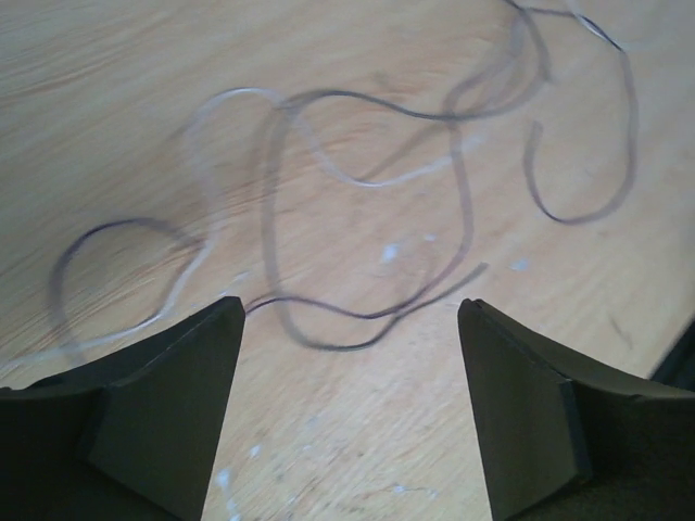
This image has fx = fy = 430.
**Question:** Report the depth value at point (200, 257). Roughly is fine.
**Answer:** 27 centimetres.

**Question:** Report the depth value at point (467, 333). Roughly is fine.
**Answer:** 14 centimetres.

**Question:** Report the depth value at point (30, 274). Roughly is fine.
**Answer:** 24 centimetres.

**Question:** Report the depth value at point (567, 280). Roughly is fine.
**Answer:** 36 centimetres.

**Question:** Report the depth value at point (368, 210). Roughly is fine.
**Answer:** 31 centimetres.

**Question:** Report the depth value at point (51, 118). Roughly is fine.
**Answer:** 25 centimetres.

